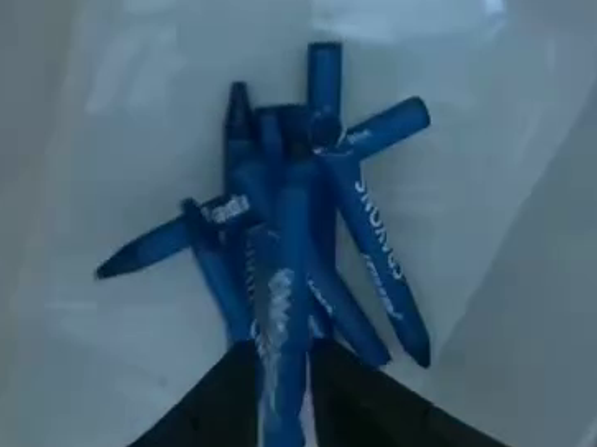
Input: Q: fingertip offset to the dark blue pen near (275, 341) in gripper frame?
Output: 0.1 centimetres left, 0.0 centimetres up, 0.7 centimetres forward
